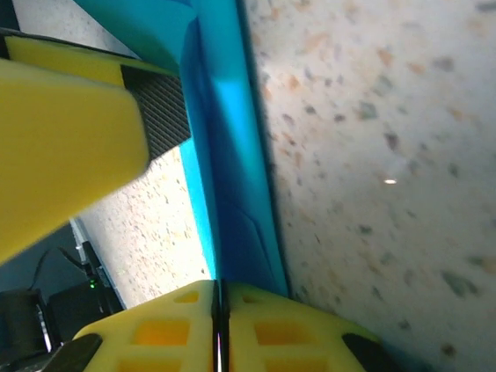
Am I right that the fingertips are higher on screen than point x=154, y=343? Yes.
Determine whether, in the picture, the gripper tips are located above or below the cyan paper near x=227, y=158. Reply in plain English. In the picture, the gripper tips are below the cyan paper near x=227, y=158.
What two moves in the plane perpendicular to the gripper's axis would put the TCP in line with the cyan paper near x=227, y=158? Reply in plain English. To line the gripper up with the cyan paper near x=227, y=158 in its own frame, it should move 0.1 cm right and 3.8 cm up.
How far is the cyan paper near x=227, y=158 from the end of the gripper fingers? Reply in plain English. The Euclidean distance from the gripper fingertips to the cyan paper near x=227, y=158 is 3.9 cm.
